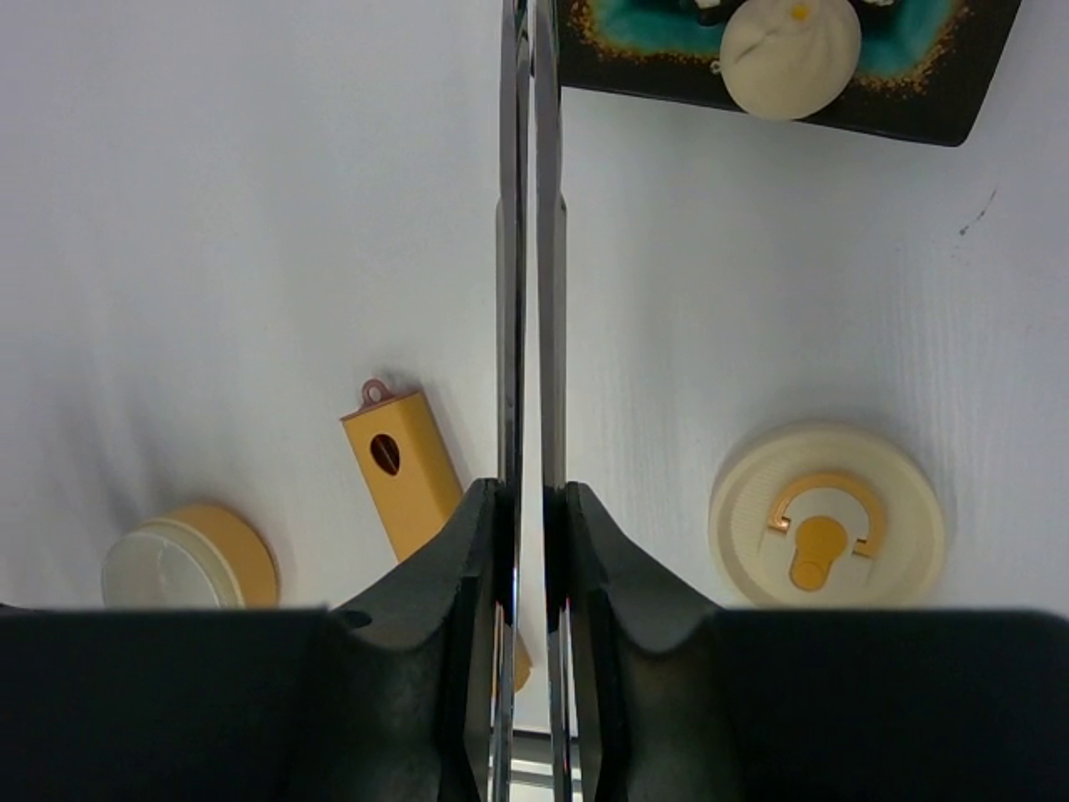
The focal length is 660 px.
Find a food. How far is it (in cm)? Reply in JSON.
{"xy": [789, 50], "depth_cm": 27.1}
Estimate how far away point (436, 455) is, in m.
0.41
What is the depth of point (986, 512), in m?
0.33
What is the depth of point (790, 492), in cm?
34.5
